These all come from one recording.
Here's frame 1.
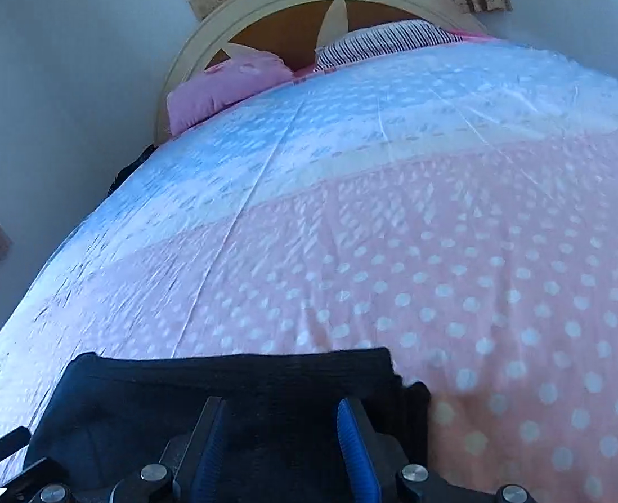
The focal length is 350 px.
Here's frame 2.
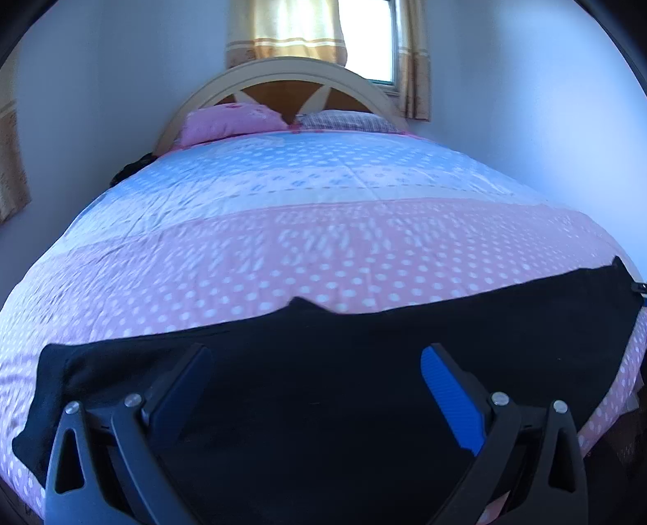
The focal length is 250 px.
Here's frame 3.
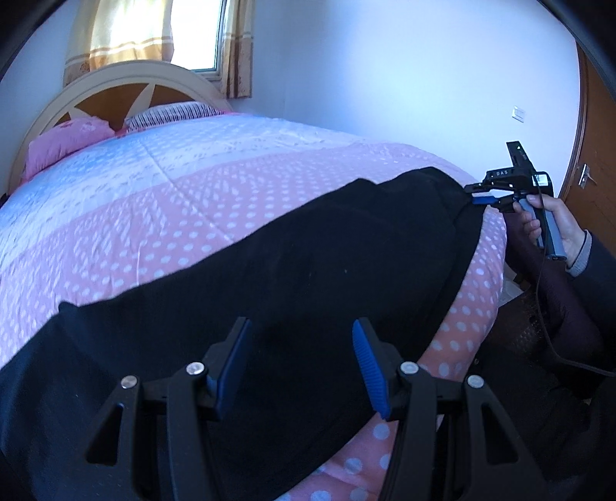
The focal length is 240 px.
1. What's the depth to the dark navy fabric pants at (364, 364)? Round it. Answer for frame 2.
About 15 centimeters from the camera.
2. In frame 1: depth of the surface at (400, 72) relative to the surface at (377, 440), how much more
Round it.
Approximately 68 centimeters.
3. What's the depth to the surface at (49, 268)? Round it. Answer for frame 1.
It's roughly 72 centimeters from the lens.
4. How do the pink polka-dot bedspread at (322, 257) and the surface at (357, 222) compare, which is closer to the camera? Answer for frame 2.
Should be the pink polka-dot bedspread at (322, 257).
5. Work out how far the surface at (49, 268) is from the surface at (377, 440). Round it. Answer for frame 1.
Around 94 centimeters.
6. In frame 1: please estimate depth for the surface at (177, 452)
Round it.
Its depth is about 8 centimeters.
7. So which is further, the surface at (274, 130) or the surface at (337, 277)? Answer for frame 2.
The surface at (274, 130) lies farther out.
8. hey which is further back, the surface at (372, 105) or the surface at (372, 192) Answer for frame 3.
The surface at (372, 105) is deeper.
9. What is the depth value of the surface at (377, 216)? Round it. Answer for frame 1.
Its depth is about 29 centimeters.
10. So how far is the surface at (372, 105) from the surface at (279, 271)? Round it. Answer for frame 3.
172 centimeters
